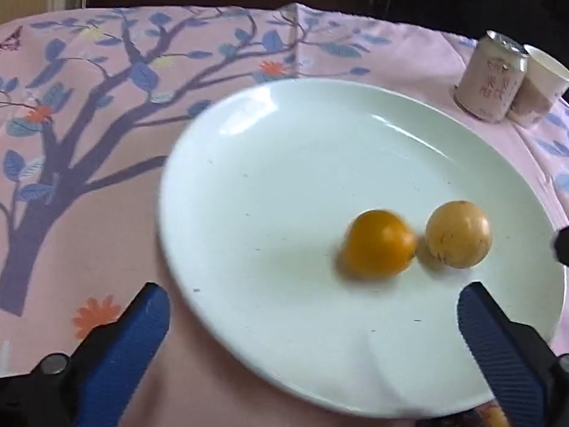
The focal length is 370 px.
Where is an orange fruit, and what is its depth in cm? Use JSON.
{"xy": [378, 251], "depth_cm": 18.0}
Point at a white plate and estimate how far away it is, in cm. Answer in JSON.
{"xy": [257, 150], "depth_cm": 25.1}
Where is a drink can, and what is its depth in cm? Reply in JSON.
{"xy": [492, 85], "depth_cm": 35.5}
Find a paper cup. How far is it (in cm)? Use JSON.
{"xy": [545, 85], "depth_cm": 34.9}
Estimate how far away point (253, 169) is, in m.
0.24
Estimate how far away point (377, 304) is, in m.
0.19
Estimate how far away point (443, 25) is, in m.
1.01
